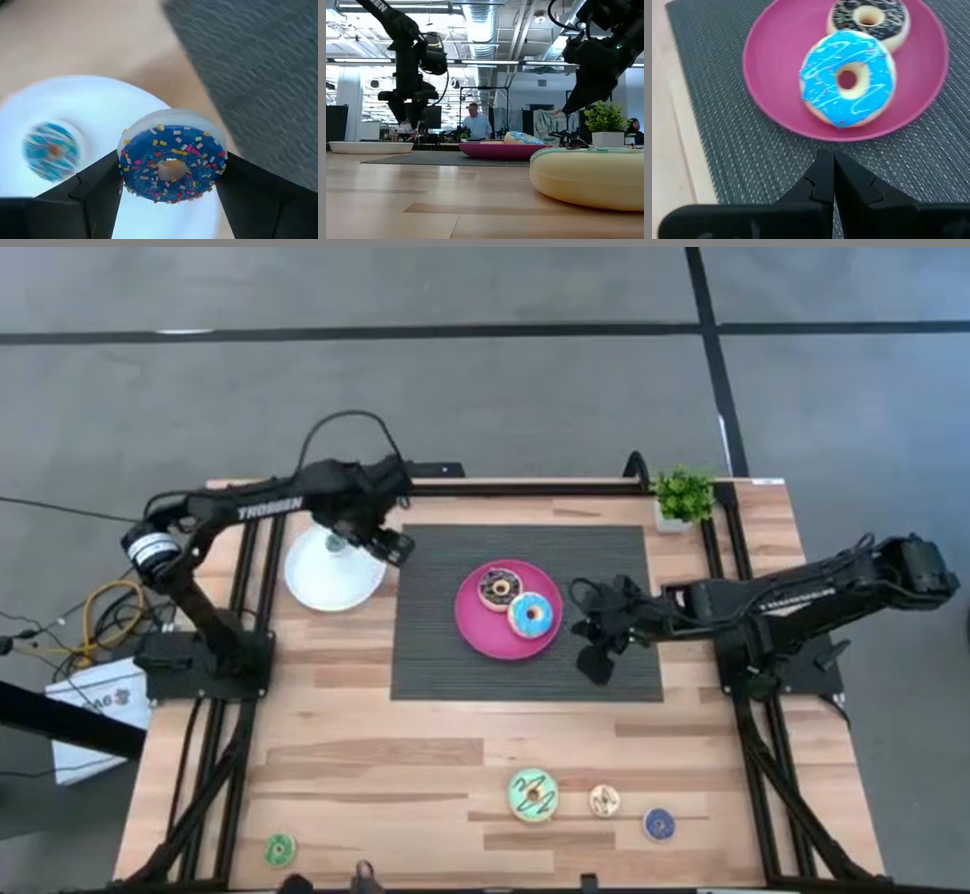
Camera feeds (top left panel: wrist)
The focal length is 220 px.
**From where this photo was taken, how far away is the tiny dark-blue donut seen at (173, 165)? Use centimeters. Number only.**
9.0

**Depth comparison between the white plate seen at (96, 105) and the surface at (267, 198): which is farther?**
white plate seen at (96, 105)

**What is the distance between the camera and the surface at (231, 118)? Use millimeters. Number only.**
165

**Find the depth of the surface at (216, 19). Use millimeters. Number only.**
151

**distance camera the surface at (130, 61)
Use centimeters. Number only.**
16.0

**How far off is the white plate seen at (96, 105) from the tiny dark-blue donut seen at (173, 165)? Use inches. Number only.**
3.2

